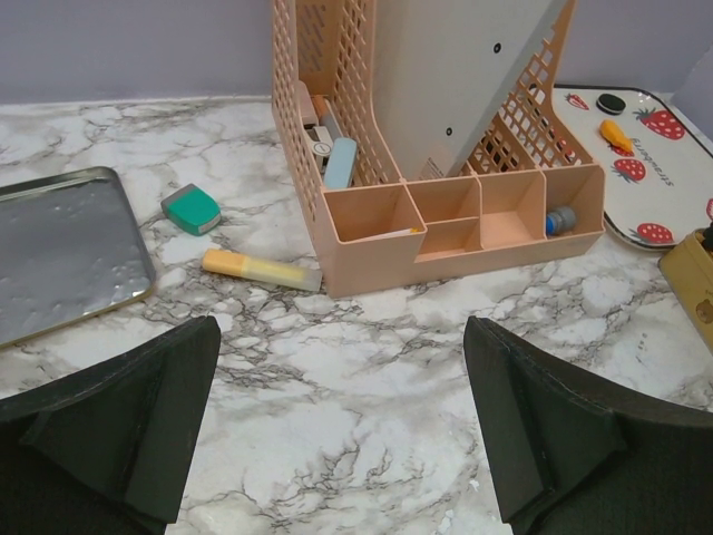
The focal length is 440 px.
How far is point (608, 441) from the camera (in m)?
0.066
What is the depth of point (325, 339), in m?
0.415
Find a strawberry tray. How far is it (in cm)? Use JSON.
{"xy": [660, 184], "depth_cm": 63.2}
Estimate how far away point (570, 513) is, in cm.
7.8
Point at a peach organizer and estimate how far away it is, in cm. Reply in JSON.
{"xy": [479, 220], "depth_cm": 45.0}
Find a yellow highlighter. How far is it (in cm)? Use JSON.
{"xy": [224, 262], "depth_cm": 42.7}
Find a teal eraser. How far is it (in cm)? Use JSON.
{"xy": [192, 208], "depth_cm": 45.8}
